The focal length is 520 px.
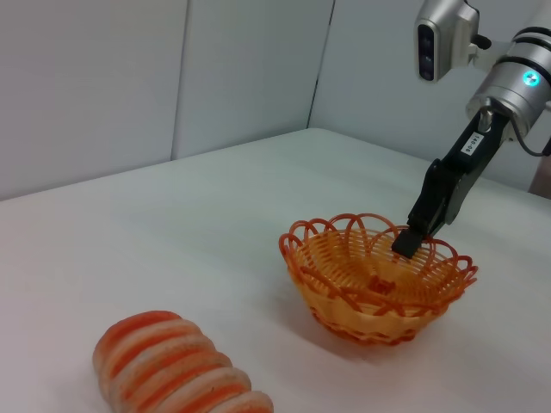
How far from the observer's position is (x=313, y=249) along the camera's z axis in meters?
0.41

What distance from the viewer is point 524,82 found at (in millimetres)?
375

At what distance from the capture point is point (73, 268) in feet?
1.25

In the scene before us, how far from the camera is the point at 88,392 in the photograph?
279mm

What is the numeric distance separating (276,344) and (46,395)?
14.0 cm

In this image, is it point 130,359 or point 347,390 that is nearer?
point 130,359

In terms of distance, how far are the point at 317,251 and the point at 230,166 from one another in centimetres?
27.1

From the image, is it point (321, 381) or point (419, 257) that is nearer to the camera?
point (321, 381)

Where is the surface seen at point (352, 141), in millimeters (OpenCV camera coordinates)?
(139, -113, 882)

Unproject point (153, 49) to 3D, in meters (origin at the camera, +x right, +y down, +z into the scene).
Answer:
(-0.120, -0.165, 0.544)

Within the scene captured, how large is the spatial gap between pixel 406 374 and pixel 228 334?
11.8 cm

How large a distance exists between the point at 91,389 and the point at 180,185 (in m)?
0.31

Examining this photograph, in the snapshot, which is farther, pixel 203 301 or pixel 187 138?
pixel 187 138

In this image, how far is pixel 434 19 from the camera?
15.33 inches

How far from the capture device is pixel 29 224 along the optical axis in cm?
42.8

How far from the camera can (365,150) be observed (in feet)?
2.79

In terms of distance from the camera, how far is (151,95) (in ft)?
1.85

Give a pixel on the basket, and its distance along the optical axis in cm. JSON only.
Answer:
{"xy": [377, 278], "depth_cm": 41.4}
